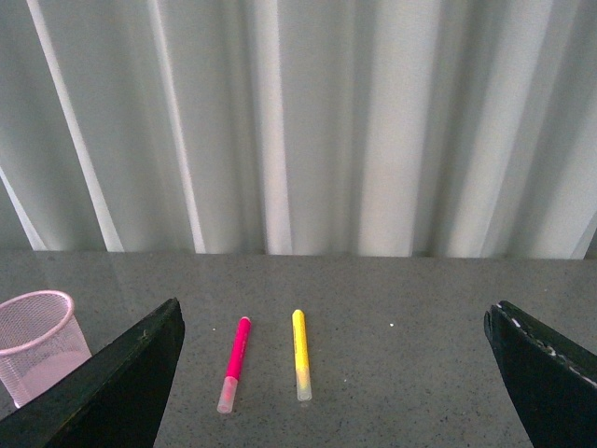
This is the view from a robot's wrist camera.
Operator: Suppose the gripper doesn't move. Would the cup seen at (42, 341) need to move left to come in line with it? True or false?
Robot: False
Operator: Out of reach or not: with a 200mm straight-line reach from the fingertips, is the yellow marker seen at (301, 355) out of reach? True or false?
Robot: True
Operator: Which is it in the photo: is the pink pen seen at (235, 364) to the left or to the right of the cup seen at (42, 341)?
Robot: right
